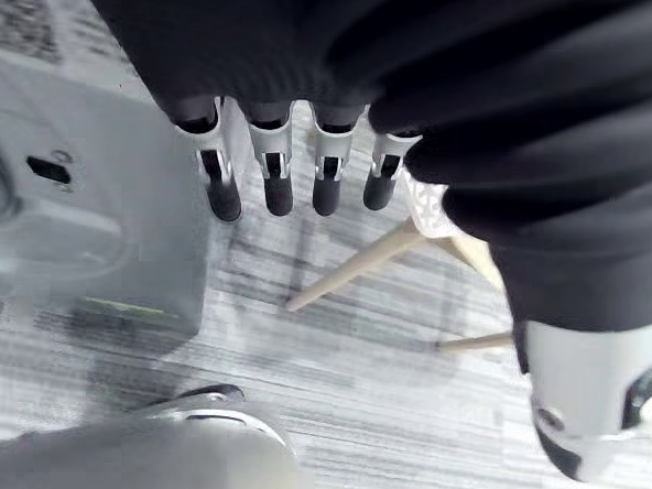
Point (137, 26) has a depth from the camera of 0.065 m.
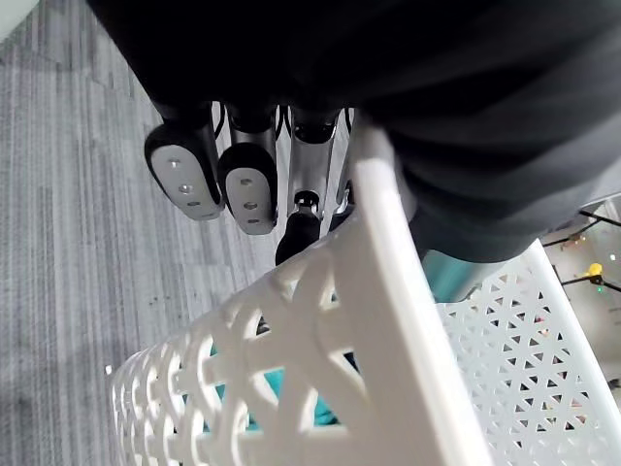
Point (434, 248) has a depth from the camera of 0.073 m.
